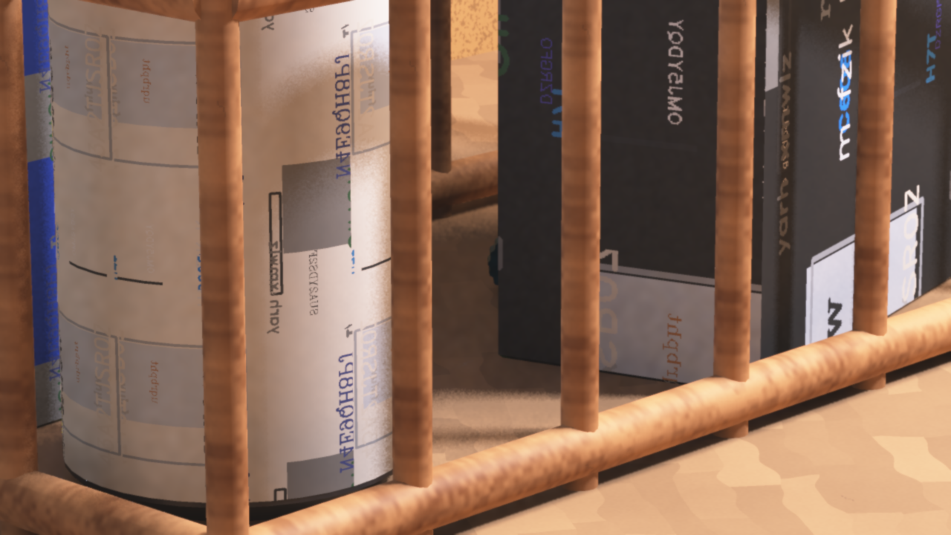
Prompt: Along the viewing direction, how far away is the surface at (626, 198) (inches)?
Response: 28.7

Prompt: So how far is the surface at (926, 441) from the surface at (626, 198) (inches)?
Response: 3.2

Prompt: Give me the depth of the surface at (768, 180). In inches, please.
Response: 28.1

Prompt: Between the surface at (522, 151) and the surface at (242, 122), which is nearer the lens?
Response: surface at (242, 122)

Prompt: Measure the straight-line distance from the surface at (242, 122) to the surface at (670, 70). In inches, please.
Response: 4.8

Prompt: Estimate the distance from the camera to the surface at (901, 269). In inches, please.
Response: 30.9

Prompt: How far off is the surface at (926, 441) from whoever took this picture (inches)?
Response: 27.4

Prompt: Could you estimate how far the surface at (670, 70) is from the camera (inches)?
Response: 28.2

